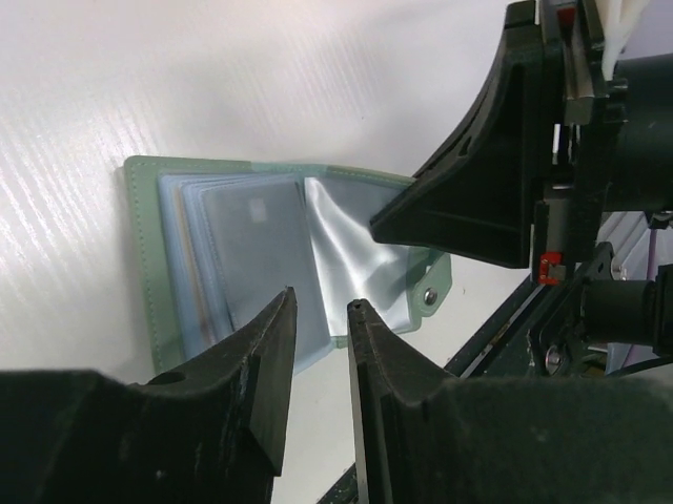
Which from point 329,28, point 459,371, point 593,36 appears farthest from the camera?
point 459,371

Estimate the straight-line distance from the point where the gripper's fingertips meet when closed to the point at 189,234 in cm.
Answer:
7.3

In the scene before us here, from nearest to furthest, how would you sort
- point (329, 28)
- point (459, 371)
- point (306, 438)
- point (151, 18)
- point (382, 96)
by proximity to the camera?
1. point (151, 18)
2. point (306, 438)
3. point (329, 28)
4. point (382, 96)
5. point (459, 371)

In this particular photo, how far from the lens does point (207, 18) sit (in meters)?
0.20

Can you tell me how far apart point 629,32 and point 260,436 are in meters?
0.15

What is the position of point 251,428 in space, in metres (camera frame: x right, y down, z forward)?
(-0.018, 0.035, 0.084)

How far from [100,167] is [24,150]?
25 mm

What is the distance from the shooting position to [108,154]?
0.17 meters

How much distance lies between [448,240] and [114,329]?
15.7cm

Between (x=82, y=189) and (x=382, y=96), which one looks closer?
(x=82, y=189)

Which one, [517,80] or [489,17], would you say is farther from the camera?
[489,17]

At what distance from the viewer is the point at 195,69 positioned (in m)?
0.19

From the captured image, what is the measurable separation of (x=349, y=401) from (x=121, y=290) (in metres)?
0.14

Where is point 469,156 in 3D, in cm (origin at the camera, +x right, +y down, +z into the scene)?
(5.2, -4.0, 16.3)

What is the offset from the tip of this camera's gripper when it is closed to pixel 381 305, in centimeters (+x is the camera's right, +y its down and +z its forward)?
(3.1, 1.0, 9.4)

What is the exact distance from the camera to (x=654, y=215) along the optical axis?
0.16m

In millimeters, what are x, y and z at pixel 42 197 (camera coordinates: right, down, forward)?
(-113, -22, 154)

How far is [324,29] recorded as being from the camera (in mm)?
240

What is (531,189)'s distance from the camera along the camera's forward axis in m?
0.16

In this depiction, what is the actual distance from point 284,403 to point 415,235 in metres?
0.12

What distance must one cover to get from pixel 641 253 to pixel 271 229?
22.31 inches

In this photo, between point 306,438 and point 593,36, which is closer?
point 593,36

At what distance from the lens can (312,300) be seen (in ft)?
0.73

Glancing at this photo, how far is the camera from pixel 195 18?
0.19 m

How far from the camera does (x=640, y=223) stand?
1.840 ft

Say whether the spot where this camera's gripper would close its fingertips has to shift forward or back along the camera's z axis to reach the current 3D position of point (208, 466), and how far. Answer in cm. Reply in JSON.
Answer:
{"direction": "back", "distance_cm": 8.9}

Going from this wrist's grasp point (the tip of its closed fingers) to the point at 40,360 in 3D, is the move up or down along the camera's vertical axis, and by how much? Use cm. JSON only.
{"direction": "down", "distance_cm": 2.0}
